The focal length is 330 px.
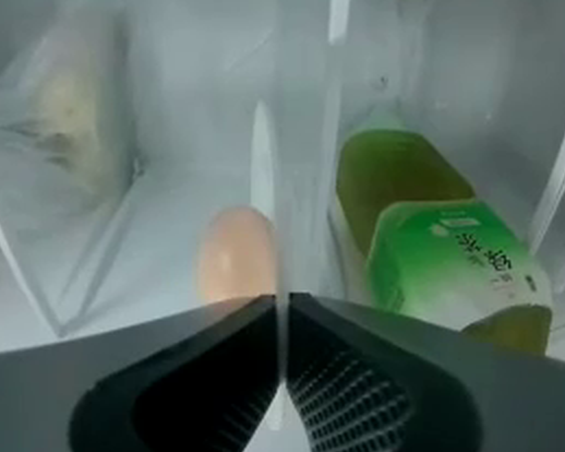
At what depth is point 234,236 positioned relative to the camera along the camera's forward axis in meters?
0.152

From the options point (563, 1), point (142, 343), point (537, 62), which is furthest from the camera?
point (537, 62)

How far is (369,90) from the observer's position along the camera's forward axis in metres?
0.395

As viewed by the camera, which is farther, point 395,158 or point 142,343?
point 395,158

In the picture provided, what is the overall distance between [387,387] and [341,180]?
0.286 metres

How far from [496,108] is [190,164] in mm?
439

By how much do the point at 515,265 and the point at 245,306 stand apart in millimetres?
179

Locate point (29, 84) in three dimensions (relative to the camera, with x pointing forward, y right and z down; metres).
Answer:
(0.274, -0.269, -0.135)

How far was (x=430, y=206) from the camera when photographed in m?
0.236

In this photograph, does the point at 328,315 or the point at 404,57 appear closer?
the point at 328,315

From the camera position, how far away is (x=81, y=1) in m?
0.291

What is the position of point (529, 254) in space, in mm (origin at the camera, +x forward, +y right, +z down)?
(200, 168, 27)

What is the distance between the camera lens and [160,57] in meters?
0.360

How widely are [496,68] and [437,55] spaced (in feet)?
0.299

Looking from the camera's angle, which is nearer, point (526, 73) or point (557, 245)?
point (557, 245)

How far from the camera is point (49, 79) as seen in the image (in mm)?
275

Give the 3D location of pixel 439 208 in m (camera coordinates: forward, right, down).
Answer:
(0.234, 0.117, -0.010)

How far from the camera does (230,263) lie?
6.01 inches

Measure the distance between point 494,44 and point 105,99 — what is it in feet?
1.585

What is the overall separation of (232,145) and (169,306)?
0.241 metres

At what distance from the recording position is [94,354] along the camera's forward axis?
72mm

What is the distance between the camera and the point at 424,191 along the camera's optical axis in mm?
257

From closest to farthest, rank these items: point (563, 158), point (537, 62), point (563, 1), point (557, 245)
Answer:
point (563, 158)
point (557, 245)
point (563, 1)
point (537, 62)
